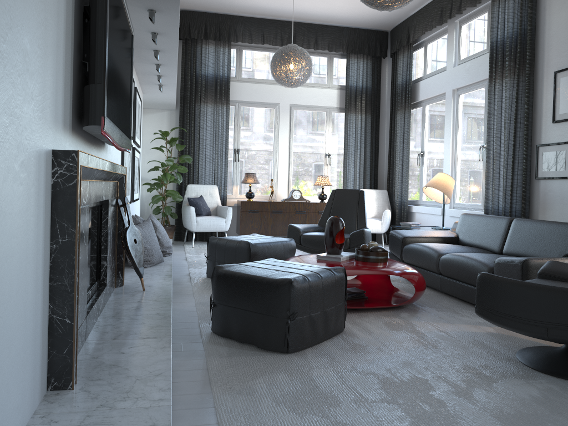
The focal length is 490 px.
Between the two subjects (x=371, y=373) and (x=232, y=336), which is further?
(x=232, y=336)

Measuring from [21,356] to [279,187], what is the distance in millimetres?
6233

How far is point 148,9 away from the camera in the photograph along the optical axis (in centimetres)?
302

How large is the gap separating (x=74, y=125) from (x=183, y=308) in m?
1.71

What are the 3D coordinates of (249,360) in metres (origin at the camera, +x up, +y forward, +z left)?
(-0.78, 2.30, 0.16)

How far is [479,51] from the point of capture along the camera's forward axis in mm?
5664

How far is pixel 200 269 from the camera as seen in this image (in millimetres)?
4716

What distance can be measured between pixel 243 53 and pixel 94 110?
5.79 metres

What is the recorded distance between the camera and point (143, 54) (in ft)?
13.4

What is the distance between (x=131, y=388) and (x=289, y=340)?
3.11 ft

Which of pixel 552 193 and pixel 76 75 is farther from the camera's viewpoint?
pixel 552 193

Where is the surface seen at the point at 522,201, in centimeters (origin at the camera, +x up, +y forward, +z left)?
(-8, 471, -229)

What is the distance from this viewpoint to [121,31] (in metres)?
2.32

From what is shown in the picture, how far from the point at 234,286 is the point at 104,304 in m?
0.71

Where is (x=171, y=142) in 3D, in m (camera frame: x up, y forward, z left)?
(0.67, 6.48, 1.48)

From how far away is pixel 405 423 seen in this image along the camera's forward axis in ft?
5.66

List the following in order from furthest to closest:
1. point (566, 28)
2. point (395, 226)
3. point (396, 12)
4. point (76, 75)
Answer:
1. point (396, 12)
2. point (395, 226)
3. point (566, 28)
4. point (76, 75)

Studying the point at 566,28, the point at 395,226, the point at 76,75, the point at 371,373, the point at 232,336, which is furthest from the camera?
the point at 395,226

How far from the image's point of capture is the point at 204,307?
328cm

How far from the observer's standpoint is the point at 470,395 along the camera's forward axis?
6.45 ft

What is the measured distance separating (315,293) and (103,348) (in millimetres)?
1049

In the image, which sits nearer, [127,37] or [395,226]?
[127,37]

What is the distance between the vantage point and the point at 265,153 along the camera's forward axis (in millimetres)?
7432
